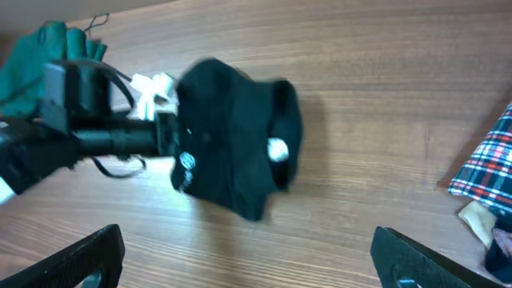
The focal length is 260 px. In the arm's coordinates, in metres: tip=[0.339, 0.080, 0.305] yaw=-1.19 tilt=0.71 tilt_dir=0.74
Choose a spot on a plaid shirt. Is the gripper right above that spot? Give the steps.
Plaid shirt: at (482, 180)
Spot straight below the gripper: (314, 213)
Offset right in the image ≈ 0.203 m
Offset up in the image ≈ 0.042 m
Image right, in the arm's axes = (cos(yaw), sin(yaw)) = (cos(-1.19), sin(-1.19)) = (0.372, -0.928)
Image up, in the arm's axes = (-sin(yaw), cos(yaw)) = (0.928, 0.372)
Move = offset right * image right + offset up * image up = 0.203 * (0.372, -0.928) + 0.042 * (0.928, 0.372) = (0.114, -0.173) m
Goal = tip + move = (0.339, 0.080) + (0.114, -0.173) = (0.453, -0.093) m
Distance to move = sqrt(0.114^2 + (-0.173)^2) = 0.207 m
Lined up (within 0.02 m)? 0.207 >= 0.02, so no
